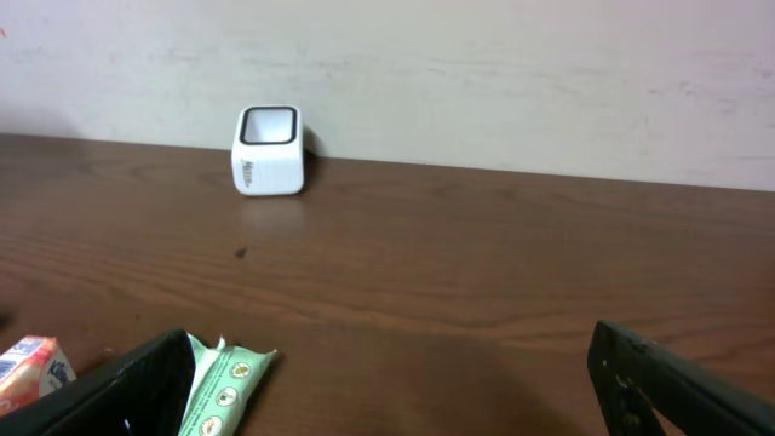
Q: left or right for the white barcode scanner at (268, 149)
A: Left
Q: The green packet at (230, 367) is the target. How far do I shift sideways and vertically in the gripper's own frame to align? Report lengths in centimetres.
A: Left by 10 centimetres, down by 12 centimetres
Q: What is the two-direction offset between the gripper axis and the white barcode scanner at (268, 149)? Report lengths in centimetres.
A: Left by 15 centimetres, down by 6 centimetres
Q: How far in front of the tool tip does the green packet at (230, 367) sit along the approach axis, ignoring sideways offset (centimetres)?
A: 12 centimetres
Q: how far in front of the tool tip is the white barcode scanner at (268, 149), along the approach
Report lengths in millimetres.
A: 405 millimetres
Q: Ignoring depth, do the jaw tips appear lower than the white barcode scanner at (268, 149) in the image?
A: Yes
